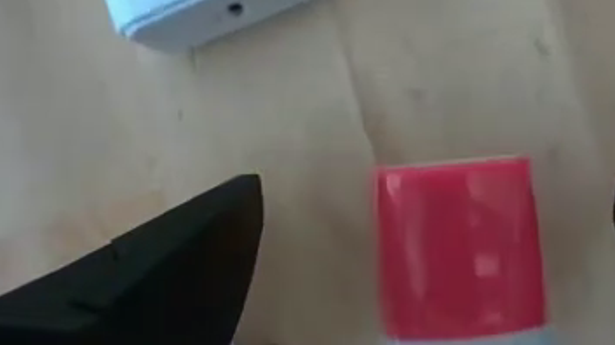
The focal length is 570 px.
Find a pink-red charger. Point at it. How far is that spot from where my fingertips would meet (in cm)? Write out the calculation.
Where the fingertips would meet: pixel (444, 194), depth ≈ 11.0 cm
Pink-red charger: pixel (460, 260), depth ≈ 8.5 cm
Forward = object depth − fingertip depth = 8.5 − 11.0 = -2.5 cm
Right of the fingertips ≈ 0.0 cm
Down from the fingertips ≈ 0.6 cm
Straight-line distance = √(forward² + right² + down²) = √((-2.5)² + 0.0² + 0.6²) = 2.6 cm
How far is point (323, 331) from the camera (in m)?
0.112
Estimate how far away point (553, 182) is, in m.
0.117
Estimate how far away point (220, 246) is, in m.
0.085
